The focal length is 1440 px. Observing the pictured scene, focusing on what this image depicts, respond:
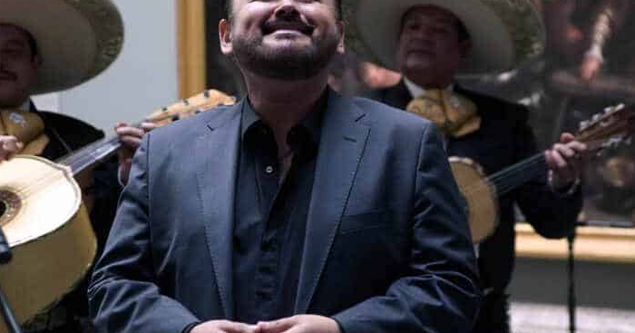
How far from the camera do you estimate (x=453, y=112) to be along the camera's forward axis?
4404mm

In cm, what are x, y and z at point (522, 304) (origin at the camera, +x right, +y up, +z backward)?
(104, -70, -721)

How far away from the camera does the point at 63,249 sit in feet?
12.1

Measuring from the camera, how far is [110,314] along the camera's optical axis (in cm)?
254

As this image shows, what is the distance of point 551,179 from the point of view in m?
4.39

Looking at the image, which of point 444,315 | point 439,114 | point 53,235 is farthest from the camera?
point 439,114

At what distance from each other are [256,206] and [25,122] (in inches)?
66.7

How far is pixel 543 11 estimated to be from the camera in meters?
7.08

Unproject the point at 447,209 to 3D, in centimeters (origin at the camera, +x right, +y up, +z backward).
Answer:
(23, -8, -258)

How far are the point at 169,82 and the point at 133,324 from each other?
246 inches

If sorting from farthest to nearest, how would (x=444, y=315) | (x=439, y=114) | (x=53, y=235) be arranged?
(x=439, y=114) > (x=53, y=235) > (x=444, y=315)

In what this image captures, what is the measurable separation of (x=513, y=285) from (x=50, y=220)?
3964 mm

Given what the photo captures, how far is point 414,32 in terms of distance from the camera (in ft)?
14.7

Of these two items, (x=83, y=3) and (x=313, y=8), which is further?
(x=83, y=3)

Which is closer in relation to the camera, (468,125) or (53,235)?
(53,235)

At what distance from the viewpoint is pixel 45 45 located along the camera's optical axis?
14.2 feet

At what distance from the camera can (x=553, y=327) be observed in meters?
6.94

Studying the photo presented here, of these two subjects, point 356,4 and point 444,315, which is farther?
point 356,4

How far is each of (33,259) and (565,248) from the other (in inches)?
152

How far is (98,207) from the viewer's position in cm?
405

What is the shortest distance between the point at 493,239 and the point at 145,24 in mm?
4809

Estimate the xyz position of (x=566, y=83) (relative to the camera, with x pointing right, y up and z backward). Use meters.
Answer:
(1.22, 0.41, -7.04)

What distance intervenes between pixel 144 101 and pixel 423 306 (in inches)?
254
